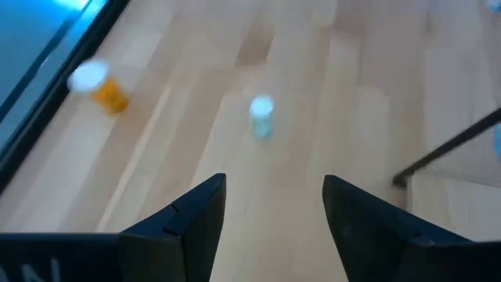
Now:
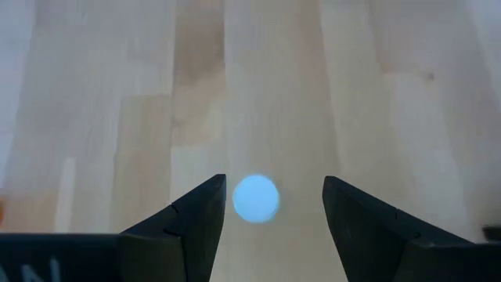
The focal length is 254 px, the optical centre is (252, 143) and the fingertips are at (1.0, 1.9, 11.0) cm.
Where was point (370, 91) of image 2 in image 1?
[347, 94]
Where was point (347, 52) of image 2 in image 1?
[339, 71]
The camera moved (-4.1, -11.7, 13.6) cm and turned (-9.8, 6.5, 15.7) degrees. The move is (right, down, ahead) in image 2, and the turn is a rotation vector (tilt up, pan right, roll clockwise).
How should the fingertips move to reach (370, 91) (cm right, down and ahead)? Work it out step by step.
In image 1: (347, 94)
Lens distortion: small
Corrected for the turn = (347, 94) rotated by (9.8, -6.5, -15.7) degrees = (297, 29)
Disparity in x = 297 - 370 = -73 px
Pixels from centre = 297 - 252 = 45 px
Depth = (focal length · move right - pixels from centre · move ahead) / disparity = (254 · (-4.1) - 45 · 13.6) / (-73) = (-1041.4 - 612) / (-73) = -1653.4 / (-73) = 22.6 cm
Right of the camera = (x - centre x) · depth / focal length = (370 - 252) · 22.6 / 254 = 10.5 cm
Down from the camera = (y - centre y) · depth / focal length = (91 - 143) · 22.6 / 254 = -4.6 cm
From the fingertips = (right, down, depth) - fingertips = (10.5, -4.6, 22.6) - (1.0, 1.9, 11.0) = (9.5, -6.5, 11.6) cm
Would closing now pinch that exact spot? no
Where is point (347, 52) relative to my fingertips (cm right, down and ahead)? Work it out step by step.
In image 1: (339, 71)
Lens distortion: small
Corrected for the turn = (339, 71) rotated by (9.8, -6.5, -15.7) degrees = (284, 6)
Disparity in x = 284 - 347 = -63 px
Pixels from centre = 284 - 252 = 32 px
Depth = (focal length · move right - pixels from centre · move ahead) / disparity = (254 · (-4.1) - 32 · 13.6) / (-63) = (-1041.4 - 435.2) / (-63) = -1476.6 / (-63) = 23.4 cm
Right of the camera = (x - centre x) · depth / focal length = (347 - 252) · 23.4 / 254 = 8.8 cm
Down from the camera = (y - centre y) · depth / focal length = (52 - 143) · 23.4 / 254 = -8.4 cm
From the fingertips = (right, down, depth) - fingertips = (8.8, -8.4, 23.4) - (1.0, 1.9, 11.0) = (7.8, -10.3, 12.4) cm
Would closing now pinch that exact spot? no
